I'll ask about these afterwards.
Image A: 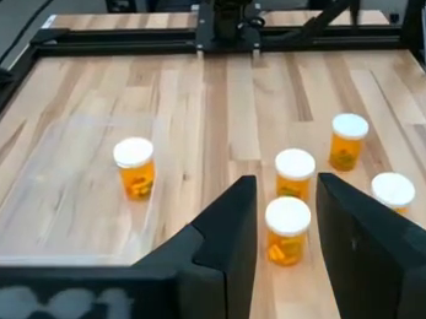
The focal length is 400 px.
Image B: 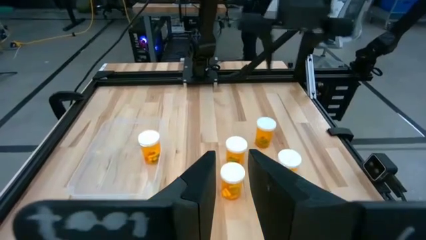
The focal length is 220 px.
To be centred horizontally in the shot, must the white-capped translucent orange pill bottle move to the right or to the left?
right
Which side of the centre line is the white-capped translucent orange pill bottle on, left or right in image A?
left
